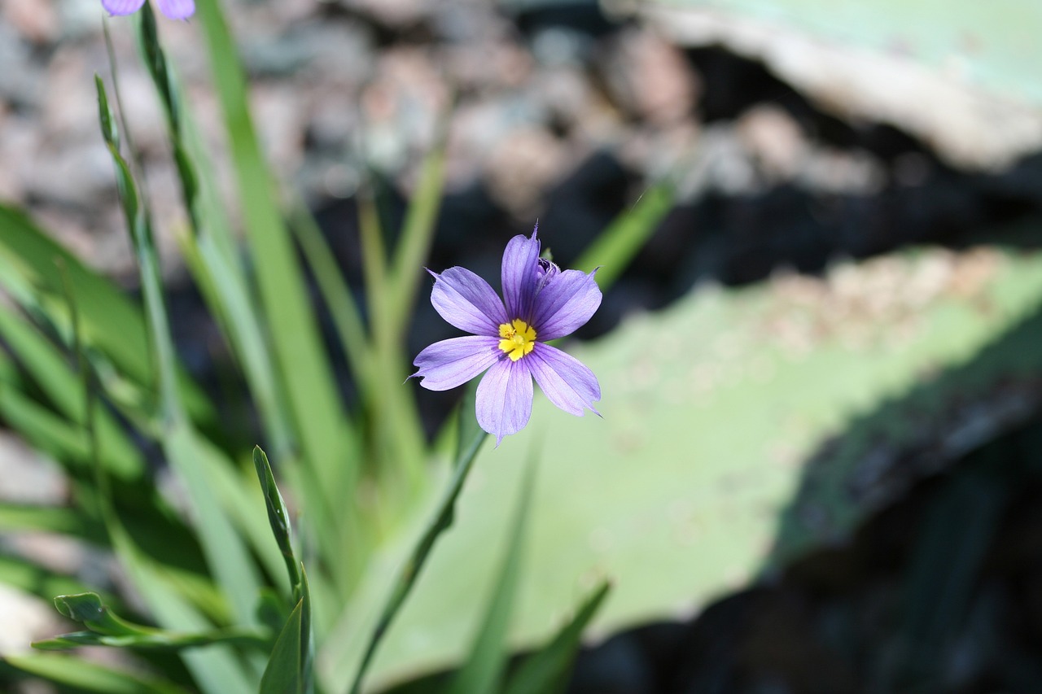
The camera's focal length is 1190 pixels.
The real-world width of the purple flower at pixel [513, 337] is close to 19 millimeters.
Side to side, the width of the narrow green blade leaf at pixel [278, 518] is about 2 millimeters.
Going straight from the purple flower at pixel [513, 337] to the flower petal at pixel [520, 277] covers 6 millimeters.
